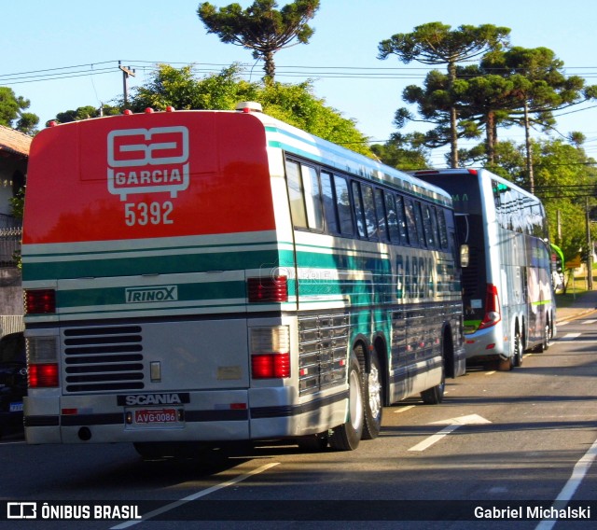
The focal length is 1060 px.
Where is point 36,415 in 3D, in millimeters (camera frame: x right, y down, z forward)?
(-2489, 1433, 10055)

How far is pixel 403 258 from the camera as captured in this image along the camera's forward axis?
14.6m

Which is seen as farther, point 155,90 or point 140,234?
point 155,90

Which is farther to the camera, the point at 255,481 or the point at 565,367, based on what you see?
the point at 565,367

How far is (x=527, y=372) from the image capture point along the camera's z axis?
74.3 ft

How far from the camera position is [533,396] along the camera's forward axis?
17500 millimetres

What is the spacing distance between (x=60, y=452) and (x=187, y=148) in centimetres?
605

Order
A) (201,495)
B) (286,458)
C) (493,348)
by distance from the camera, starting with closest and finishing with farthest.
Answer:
(201,495) < (286,458) < (493,348)

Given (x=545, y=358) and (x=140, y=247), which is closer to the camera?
(x=140, y=247)

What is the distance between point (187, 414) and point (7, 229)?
21.8m

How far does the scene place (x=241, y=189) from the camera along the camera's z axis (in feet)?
32.1

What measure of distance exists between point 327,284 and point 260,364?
1638 millimetres

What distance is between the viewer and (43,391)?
1005cm

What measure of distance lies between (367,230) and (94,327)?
4105mm

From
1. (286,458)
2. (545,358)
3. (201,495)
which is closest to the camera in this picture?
(201,495)

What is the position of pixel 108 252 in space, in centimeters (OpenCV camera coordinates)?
(-179, -12, 999)

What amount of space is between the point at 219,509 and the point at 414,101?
45.8m

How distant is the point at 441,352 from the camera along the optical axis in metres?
17.0

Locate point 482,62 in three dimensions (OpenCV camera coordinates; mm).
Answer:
(9155, -10082, 52531)

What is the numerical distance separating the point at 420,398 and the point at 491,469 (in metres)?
7.88

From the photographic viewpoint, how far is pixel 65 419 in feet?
32.7

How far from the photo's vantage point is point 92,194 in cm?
1010

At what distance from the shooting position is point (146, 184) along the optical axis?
32.8 ft
